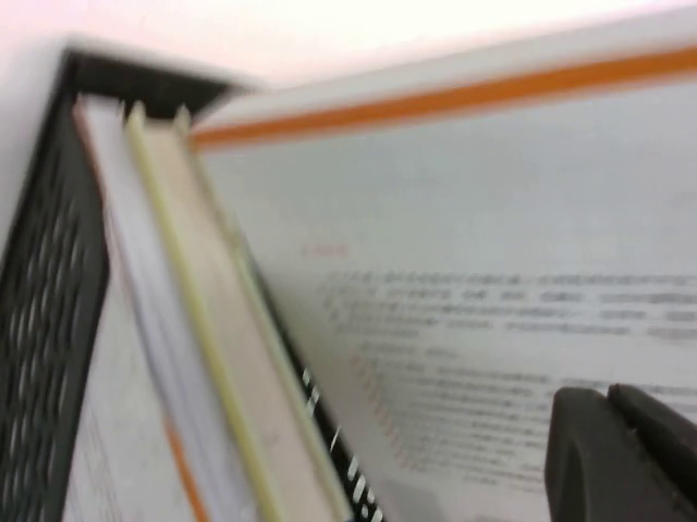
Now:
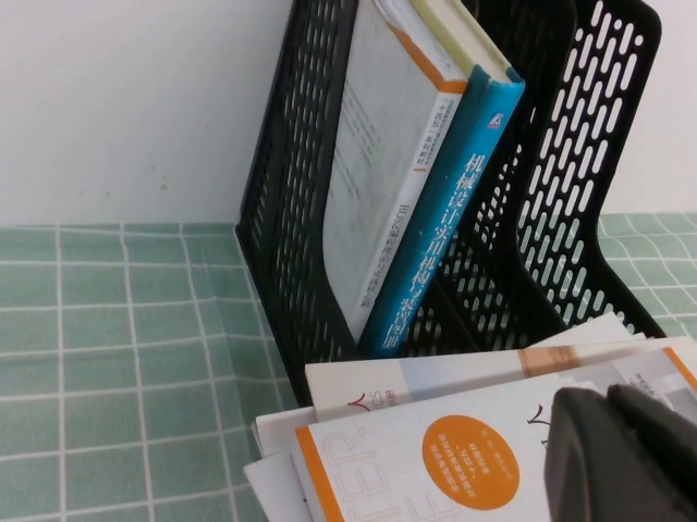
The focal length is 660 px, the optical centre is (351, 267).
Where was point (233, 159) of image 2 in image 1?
out of view
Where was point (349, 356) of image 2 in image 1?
out of view
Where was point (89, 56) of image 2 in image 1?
out of view
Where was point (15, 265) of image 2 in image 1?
out of view
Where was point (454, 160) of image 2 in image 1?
out of view
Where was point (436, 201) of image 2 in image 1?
out of view
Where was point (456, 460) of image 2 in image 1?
out of view
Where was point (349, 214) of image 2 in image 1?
out of view
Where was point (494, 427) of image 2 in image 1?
out of view
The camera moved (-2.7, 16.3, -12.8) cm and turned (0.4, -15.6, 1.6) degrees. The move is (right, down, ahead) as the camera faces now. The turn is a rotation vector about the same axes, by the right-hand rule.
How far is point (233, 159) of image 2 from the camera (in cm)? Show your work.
Same point in image 1: out of view, so can't triangulate
Depth by eye ≈ 56.6 cm
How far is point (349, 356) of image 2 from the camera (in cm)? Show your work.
Same point in image 1: out of view, so can't triangulate
Depth by eye ≈ 40.7 cm
